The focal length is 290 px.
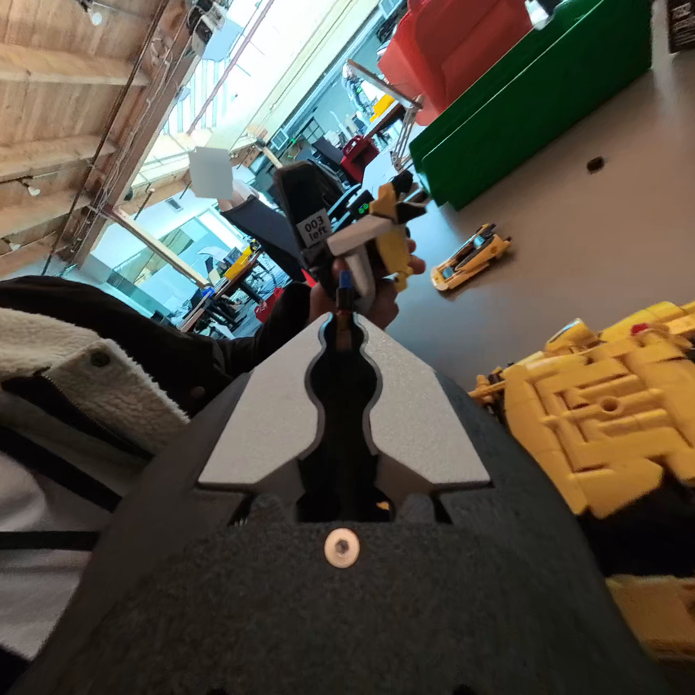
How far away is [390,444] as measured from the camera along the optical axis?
2.83 inches

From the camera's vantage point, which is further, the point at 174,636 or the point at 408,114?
the point at 408,114

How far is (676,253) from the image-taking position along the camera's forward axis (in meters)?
0.20

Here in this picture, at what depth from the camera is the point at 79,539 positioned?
225mm

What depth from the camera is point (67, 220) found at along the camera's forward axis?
4944 millimetres

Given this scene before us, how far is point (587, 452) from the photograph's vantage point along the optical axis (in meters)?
0.10

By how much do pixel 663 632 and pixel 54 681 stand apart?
0.15 meters

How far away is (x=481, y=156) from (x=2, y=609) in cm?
65.2

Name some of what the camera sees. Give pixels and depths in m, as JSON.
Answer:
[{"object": "green bin", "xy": [526, 113], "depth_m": 0.387}, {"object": "small pin", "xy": [344, 291], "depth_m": 0.133}, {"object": "red bin", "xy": [451, 49], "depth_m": 0.764}]

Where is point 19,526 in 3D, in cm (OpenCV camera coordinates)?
(-23.8, 12.9, 21.1)

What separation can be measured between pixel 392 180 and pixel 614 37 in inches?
19.07

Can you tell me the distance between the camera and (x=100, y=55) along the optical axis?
3510 mm

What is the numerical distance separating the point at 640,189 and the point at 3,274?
23.263 ft

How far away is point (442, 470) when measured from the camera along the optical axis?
66 mm

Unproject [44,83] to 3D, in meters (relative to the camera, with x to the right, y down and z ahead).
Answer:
(-3.253, -2.833, 3.129)

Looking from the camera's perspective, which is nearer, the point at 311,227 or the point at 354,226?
the point at 354,226

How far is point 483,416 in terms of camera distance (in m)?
0.08

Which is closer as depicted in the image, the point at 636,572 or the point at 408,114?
the point at 636,572
